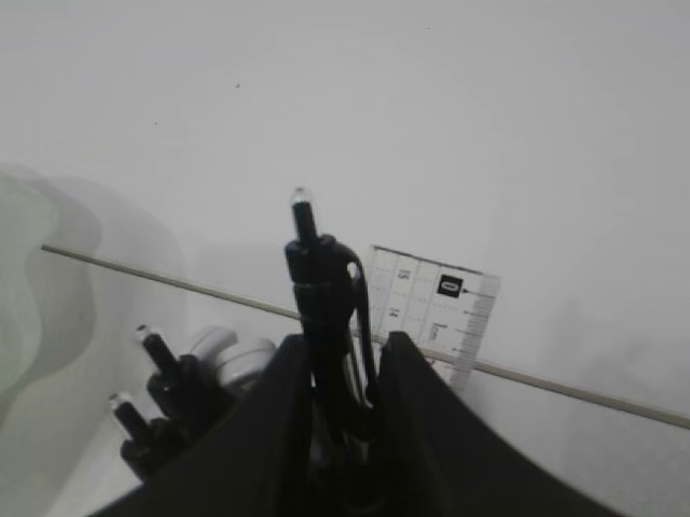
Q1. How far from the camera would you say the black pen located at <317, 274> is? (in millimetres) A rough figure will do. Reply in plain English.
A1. It's about 106 millimetres away.

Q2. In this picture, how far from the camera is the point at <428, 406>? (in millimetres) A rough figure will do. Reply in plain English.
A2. Roughly 86 millimetres from the viewpoint.

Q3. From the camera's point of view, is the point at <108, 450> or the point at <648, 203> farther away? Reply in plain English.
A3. The more distant is the point at <648, 203>.

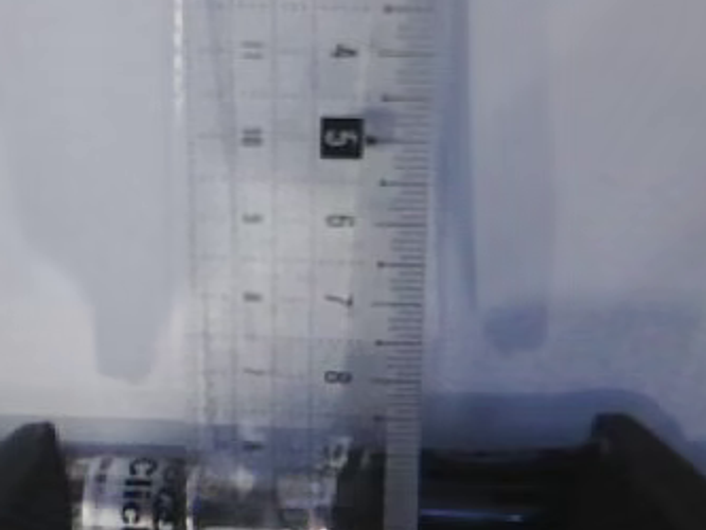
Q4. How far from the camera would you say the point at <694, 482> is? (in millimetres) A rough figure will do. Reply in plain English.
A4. It's about 101 millimetres away.

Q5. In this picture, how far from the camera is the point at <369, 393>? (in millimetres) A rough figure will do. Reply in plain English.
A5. Roughly 133 millimetres from the viewpoint.

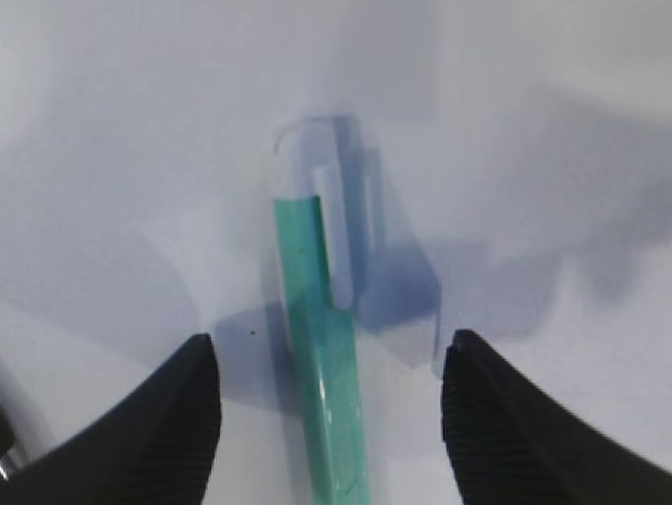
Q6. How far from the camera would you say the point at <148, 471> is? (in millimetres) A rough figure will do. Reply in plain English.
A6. It's about 78 millimetres away.

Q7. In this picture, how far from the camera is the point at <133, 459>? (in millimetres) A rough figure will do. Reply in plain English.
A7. Roughly 74 millimetres from the viewpoint.

